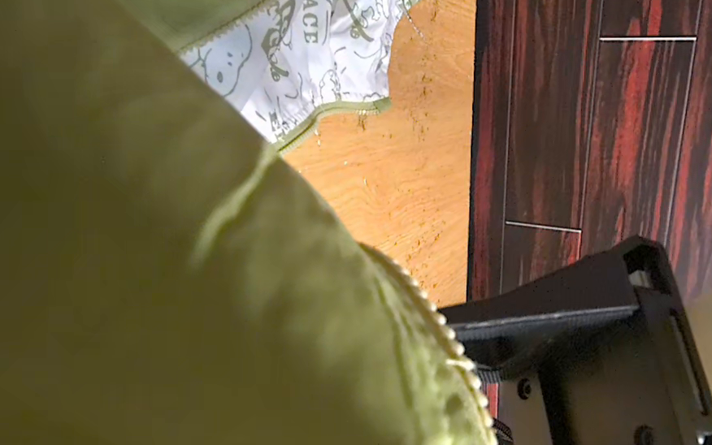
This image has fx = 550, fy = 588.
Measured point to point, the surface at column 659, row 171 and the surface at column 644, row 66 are 5 inches apart.
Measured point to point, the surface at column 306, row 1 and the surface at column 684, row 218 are 21 inches apart.
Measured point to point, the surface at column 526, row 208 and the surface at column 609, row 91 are 7 inches apart.
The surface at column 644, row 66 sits 25 inches from the camera.
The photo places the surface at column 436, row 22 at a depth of 23 inches.
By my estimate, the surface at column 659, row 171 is 26 inches from the camera.
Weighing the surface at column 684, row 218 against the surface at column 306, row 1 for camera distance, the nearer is the surface at column 306, row 1.
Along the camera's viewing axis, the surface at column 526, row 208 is 29 inches out.
